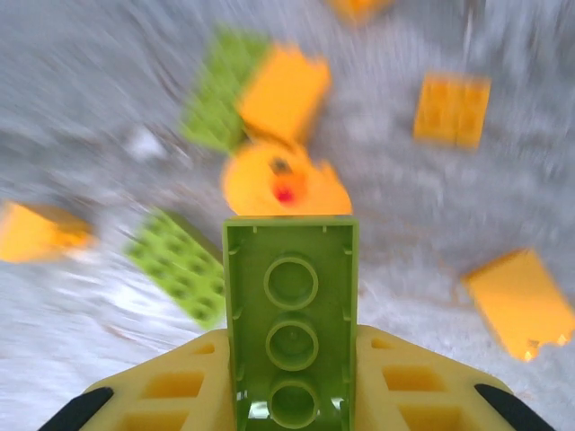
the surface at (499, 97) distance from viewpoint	178 millimetres
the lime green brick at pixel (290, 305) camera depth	81 millimetres
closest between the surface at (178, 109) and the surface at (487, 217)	the surface at (487, 217)
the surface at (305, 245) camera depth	83 millimetres
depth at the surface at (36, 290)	218 millimetres
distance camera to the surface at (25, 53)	236 millimetres
